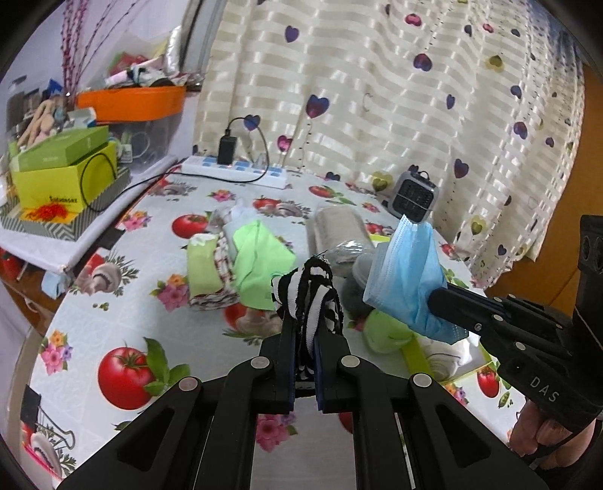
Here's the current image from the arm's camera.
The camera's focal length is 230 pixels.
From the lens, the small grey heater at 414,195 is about 55.0 centimeters away.
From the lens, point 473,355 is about 27.3 centimeters away.
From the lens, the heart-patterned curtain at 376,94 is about 48.6 centimeters away.
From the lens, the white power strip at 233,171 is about 49.3 centimeters away.
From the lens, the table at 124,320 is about 19.5 centimeters away.
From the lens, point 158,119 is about 44.3 centimeters away.
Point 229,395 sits 6.1 centimeters from the camera.
